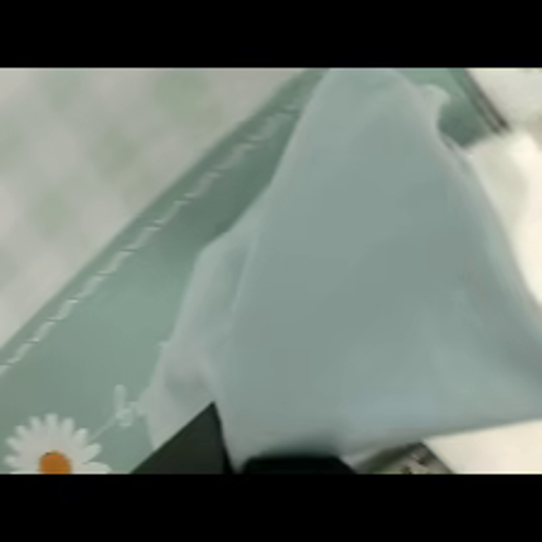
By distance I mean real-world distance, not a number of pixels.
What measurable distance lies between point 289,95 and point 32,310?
32.8 cm

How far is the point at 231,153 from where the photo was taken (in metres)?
0.482

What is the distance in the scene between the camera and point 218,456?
14.1 cm

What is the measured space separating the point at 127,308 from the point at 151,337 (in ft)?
0.120

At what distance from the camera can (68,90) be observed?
0.514 metres

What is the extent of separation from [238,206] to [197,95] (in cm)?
10.4

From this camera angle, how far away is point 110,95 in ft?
1.658

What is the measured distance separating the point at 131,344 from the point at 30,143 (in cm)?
21.7

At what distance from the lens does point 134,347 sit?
538 mm

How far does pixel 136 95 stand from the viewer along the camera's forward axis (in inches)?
19.64

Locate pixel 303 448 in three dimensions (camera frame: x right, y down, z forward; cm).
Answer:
(1.8, 3.8, 14.2)

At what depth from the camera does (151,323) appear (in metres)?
0.528

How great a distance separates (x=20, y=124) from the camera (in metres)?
0.534

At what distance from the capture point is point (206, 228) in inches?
19.61

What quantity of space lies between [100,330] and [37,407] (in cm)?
11.6

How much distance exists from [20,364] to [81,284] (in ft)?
0.371

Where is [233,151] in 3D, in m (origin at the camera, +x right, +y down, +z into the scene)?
(-0.002, -0.130, 0.481)

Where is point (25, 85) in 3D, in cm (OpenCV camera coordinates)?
(-19.8, -20.3, 52.4)
